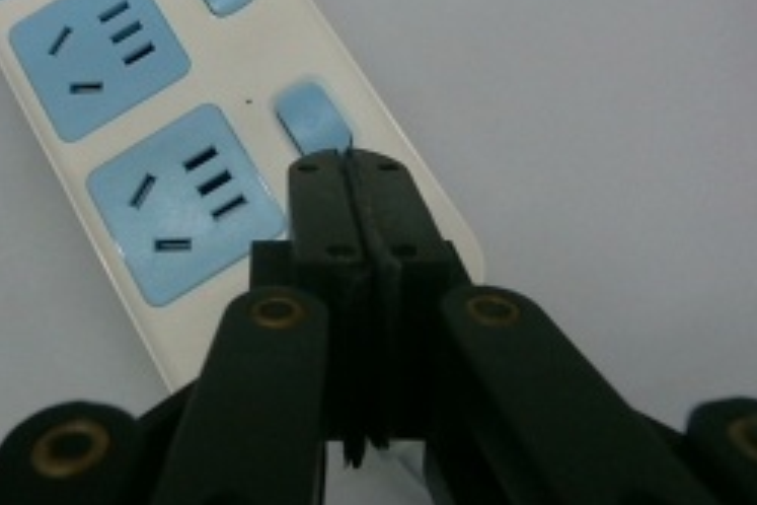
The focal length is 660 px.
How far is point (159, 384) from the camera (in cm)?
16.3
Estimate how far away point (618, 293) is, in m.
0.160
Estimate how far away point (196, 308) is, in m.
0.138
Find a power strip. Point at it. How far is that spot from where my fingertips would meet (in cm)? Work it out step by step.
Where the fingertips would meet: pixel (345, 202), depth ≈ 11.4 cm
Power strip: pixel (101, 22), depth ≈ 15.5 cm
Forward = object depth - fingertip depth = 15.5 - 11.4 = 4.1 cm
Right of the fingertips ≈ -5.4 cm
Down from the fingertips ≈ -4.0 cm
Distance = √(forward² + right² + down²) = √(4.1² + (-5.4)² + (-4.0)²) = 7.9 cm
